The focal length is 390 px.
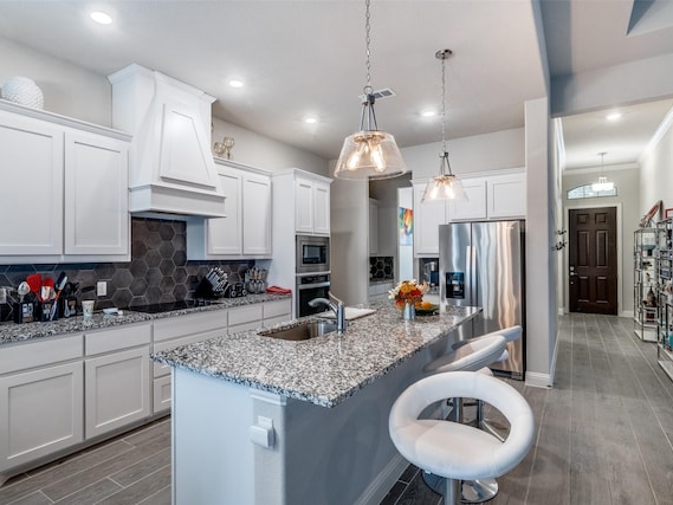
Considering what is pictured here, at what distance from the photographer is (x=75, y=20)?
7.83 feet

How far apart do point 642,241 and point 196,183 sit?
277 inches

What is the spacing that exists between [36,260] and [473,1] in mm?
3188

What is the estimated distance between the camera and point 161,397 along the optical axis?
2.97m

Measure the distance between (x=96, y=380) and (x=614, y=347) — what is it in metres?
6.12

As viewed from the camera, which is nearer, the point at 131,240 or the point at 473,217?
the point at 131,240

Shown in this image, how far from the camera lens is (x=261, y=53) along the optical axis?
284 cm

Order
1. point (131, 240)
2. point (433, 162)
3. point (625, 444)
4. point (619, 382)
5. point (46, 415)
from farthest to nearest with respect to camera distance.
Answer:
point (433, 162)
point (619, 382)
point (131, 240)
point (625, 444)
point (46, 415)

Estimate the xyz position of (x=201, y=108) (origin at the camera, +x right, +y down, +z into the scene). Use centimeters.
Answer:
(-122, -130, 348)

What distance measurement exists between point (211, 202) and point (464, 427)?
277 centimetres

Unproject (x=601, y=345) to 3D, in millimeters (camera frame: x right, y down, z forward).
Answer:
(3638, 1286, 5538)

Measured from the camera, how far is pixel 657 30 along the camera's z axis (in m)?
3.17

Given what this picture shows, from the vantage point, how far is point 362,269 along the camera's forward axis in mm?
5720

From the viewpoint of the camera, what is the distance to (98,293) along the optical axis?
3.04 meters

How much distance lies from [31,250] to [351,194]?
13.5 ft

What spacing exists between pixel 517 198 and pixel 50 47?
4483 millimetres

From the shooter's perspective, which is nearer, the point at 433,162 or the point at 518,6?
the point at 518,6

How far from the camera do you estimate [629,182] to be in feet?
25.8

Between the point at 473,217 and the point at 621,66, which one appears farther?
the point at 473,217

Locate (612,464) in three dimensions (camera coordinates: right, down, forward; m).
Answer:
(1.70, 1.31, 2.49)

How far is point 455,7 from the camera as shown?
2.37 m

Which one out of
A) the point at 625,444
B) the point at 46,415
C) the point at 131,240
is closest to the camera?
the point at 46,415

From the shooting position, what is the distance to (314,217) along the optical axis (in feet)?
15.5
